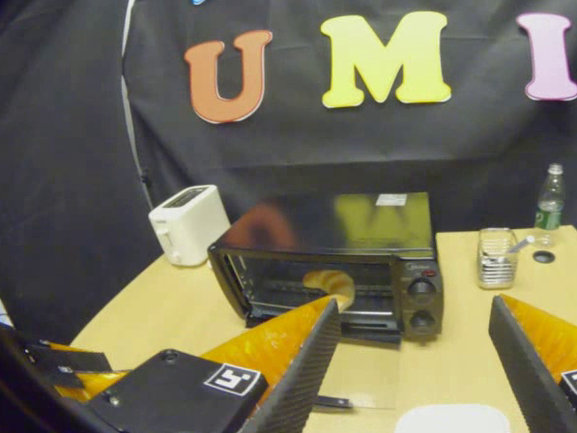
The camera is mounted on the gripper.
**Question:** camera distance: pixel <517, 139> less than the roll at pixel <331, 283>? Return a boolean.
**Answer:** false

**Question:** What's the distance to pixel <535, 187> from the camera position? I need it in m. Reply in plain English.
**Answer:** Judging by eye, pixel <535, 187> is 0.669 m from the camera.

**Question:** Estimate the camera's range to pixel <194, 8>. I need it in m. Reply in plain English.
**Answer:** From the lens, pixel <194, 8> is about 0.799 m away.

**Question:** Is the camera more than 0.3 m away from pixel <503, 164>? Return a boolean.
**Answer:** true

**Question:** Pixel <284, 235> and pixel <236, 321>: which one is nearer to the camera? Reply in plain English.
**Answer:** Of pixel <284, 235> and pixel <236, 321>, nearest the camera position is pixel <284, 235>.

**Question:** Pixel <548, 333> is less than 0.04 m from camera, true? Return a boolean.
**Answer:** false

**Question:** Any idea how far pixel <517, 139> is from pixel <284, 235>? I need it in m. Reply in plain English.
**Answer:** Pixel <284, 235> lies at a distance from pixel <517, 139> of about 0.687 m.

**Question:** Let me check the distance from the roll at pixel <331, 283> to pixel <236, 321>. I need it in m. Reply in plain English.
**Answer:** The distance from the roll at pixel <331, 283> to pixel <236, 321> is 0.236 m.

